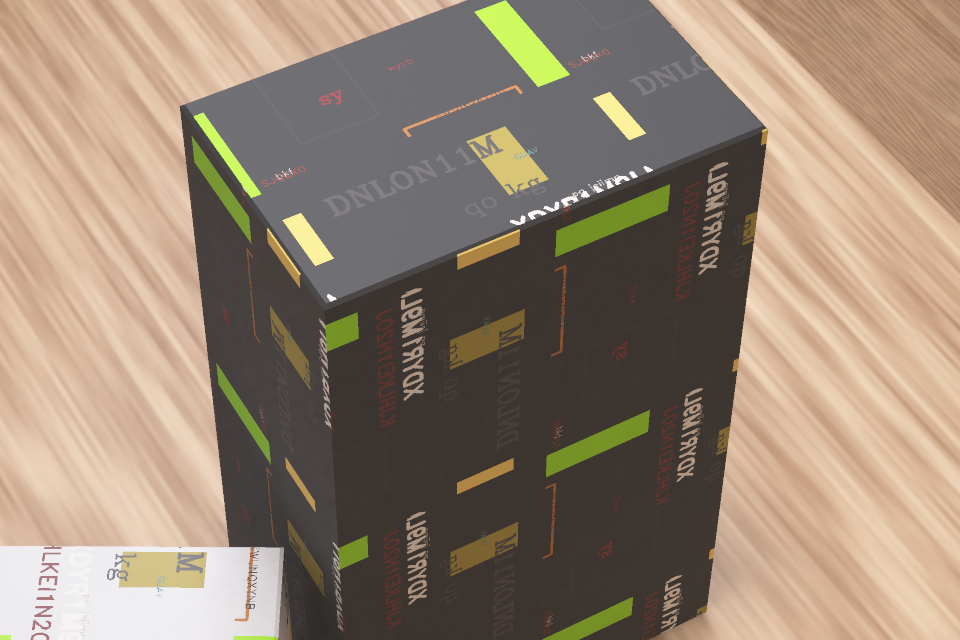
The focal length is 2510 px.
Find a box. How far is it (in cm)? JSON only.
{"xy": [479, 320], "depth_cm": 48.5}
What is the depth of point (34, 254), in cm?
69.3
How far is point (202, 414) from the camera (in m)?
0.655
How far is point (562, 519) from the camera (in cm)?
55.0
